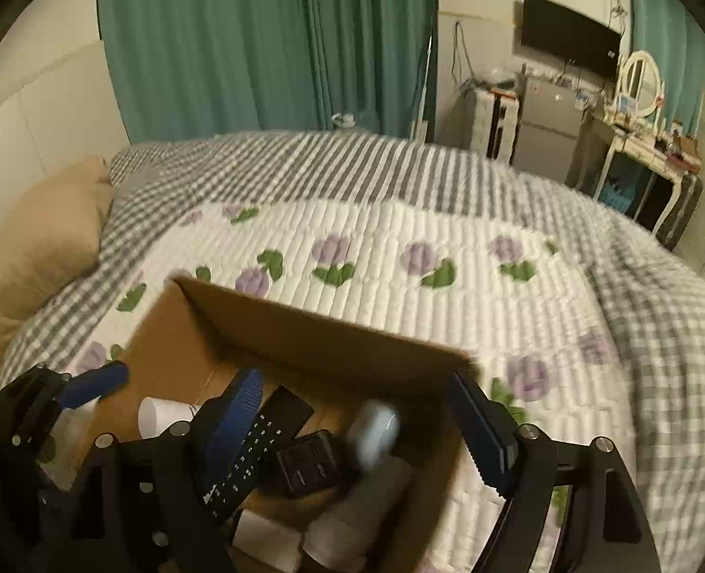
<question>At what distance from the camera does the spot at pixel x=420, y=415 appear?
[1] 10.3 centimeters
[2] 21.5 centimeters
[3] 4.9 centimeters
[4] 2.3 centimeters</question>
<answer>2</answer>
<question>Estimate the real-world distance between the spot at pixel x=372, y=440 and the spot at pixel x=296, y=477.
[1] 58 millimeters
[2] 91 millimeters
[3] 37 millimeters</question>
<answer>1</answer>
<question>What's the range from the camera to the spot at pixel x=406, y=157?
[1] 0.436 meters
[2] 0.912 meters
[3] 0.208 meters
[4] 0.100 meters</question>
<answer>1</answer>
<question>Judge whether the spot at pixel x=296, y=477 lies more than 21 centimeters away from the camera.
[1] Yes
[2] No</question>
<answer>2</answer>
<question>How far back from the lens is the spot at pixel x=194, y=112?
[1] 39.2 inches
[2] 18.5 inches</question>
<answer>1</answer>
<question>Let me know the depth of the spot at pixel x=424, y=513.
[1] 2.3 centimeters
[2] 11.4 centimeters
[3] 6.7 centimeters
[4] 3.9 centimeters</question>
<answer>2</answer>
